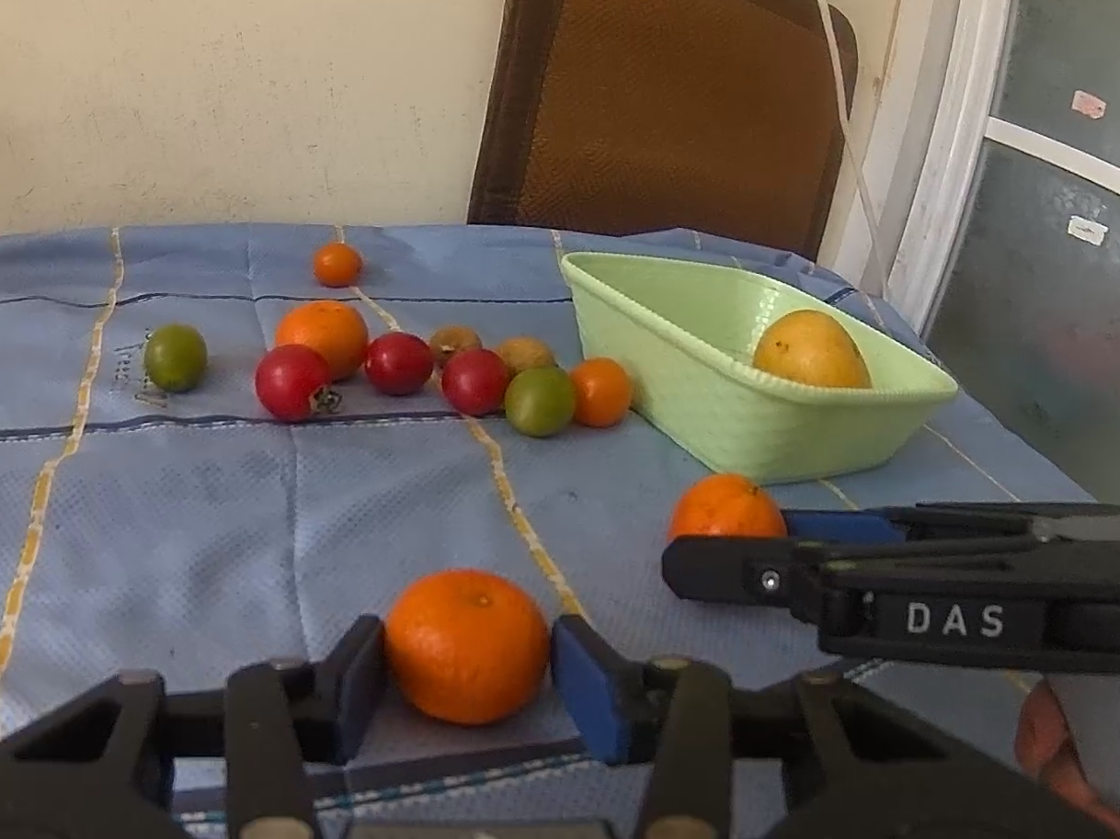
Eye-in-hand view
Which is farther from the spot the photo was taken from, the green fruit near (541,394) or the small orange near (463,635)? green fruit
Looking at the green fruit near (541,394), how wide is it? [centimetres] Just the number. 2.9
Not the length, the width: how wide is the red tomato-like fruit near (397,361)? [centimetres] Just the number. 2.9
Depth of the red tomato-like fruit near (397,361) from the viewer? [centimetres] Just the number. 28.3
